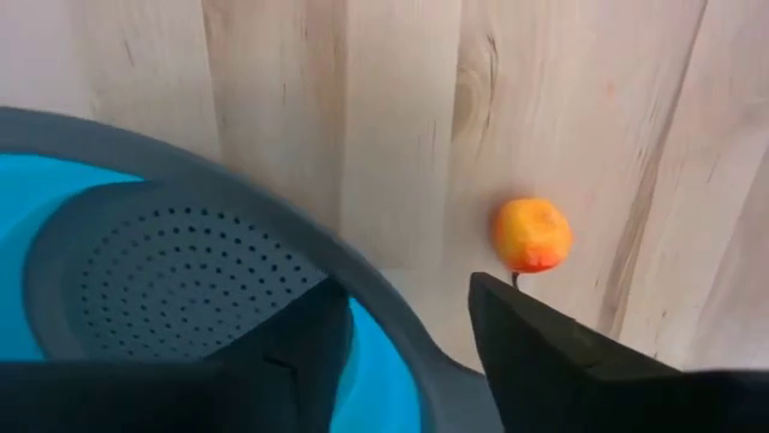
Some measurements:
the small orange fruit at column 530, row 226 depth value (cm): 15.1
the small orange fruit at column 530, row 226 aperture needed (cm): 3.0
